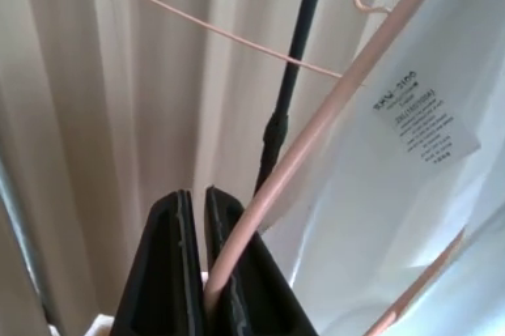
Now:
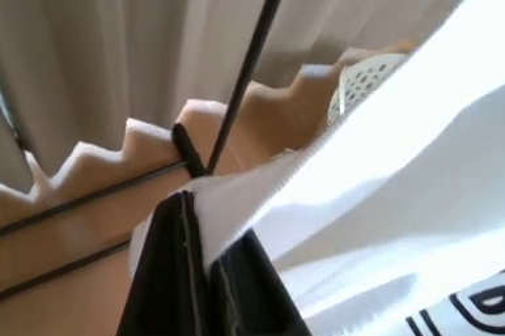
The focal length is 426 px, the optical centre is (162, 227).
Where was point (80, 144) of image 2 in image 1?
[100, 316]
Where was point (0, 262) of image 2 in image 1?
out of view
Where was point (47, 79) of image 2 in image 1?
[76, 262]
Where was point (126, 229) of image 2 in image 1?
out of view
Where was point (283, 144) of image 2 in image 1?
hidden
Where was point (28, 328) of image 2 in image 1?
out of view
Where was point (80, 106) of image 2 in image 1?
[102, 284]
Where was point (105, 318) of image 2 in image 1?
out of view
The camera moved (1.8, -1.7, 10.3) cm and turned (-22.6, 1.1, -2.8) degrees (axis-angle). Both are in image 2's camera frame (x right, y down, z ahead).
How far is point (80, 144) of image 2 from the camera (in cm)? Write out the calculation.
Same point in image 1: (100, 316)
Lens distortion: small
Without the rotation = (100, 316) rotated by (22.6, -1.1, 2.8) degrees = (92, 142)
Parallax in x = 92 - 80 = 12 px
Pixels from centre = 92 - 162 = -70 px
Depth = (focal length * move right - pixels from centre * move ahead) / parallax = (426 * 1.8 - (-70) * 10.3) / 12 = (766.8 - (-721)) / 12 = 1487.8 / 12 = 124.0 cm
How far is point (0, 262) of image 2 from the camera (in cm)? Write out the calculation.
Same point in image 1: out of view, so can't triangulate
Estimated depth ~ 112.3 cm
